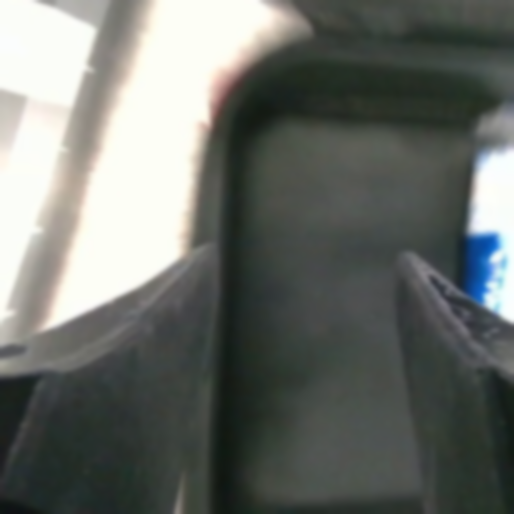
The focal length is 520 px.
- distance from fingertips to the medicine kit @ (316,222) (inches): 4
